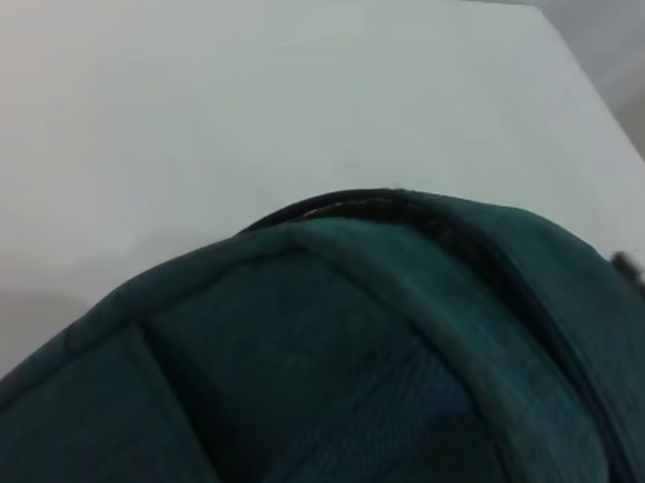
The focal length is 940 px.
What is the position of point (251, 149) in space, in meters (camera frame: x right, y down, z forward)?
(-0.036, -0.046, 0.468)

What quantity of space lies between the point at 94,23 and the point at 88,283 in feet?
0.455

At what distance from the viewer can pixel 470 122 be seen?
0.639 meters

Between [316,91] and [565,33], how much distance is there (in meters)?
0.501

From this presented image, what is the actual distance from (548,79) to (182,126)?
418 mm

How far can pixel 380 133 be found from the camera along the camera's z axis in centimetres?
55.6

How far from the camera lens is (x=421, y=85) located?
61.6 cm

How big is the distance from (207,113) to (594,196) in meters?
0.376

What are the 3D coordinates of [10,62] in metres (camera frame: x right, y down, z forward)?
(-0.129, -0.075, 0.390)

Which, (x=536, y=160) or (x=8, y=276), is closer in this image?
(x=8, y=276)

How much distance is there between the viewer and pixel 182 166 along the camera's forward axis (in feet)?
1.408

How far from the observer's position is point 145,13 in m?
0.462

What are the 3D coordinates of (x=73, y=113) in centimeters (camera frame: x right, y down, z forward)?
(-10.6, -5.5, 40.0)

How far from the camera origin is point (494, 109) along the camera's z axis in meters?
0.672

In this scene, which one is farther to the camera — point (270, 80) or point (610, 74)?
point (610, 74)

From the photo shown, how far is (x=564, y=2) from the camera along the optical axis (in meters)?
0.847

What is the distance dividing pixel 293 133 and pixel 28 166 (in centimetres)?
16.5

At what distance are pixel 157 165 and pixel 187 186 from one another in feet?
0.054

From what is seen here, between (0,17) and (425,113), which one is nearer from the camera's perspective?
(0,17)

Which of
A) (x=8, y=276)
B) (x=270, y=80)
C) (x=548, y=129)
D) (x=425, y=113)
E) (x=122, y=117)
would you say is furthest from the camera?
(x=548, y=129)

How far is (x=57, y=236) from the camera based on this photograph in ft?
1.196

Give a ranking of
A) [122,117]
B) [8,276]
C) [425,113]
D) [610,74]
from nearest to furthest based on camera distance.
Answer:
[8,276], [122,117], [425,113], [610,74]

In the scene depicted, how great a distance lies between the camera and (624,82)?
4.364 ft
